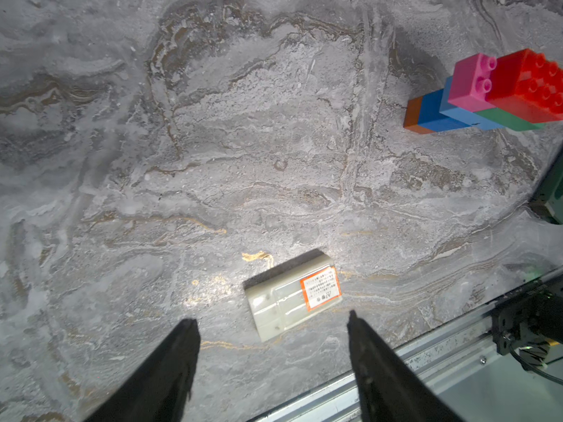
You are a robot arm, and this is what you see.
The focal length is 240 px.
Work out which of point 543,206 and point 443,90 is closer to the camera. point 443,90
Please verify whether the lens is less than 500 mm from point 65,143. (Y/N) Y
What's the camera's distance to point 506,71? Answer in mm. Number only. 180
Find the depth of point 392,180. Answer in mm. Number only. 286
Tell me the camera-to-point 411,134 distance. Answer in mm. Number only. 285
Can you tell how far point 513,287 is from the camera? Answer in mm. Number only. 382
